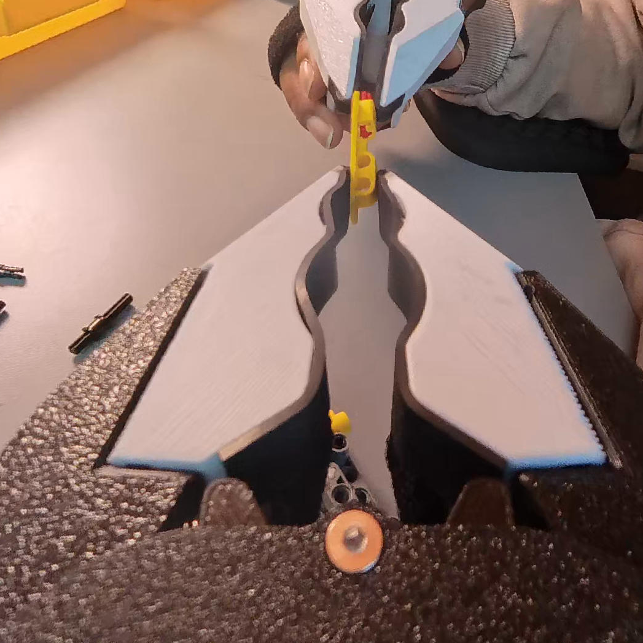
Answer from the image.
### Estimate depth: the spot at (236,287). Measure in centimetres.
9.5

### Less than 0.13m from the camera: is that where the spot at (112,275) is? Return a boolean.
false

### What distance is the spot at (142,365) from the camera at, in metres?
0.082

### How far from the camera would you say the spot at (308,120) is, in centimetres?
21.2

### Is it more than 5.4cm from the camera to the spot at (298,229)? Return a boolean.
true

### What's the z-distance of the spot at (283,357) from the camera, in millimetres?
81

